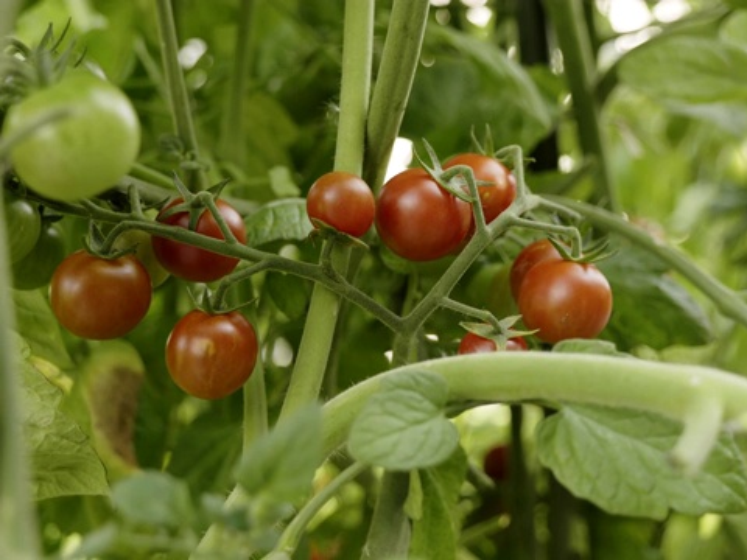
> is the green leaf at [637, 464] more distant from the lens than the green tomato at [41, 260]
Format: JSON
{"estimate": false}
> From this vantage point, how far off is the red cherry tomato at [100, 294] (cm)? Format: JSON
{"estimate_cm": 44.3}
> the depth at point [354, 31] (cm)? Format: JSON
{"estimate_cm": 46.7}
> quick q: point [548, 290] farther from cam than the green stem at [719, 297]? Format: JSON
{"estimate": false}
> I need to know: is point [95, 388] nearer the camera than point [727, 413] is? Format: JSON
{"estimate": false}
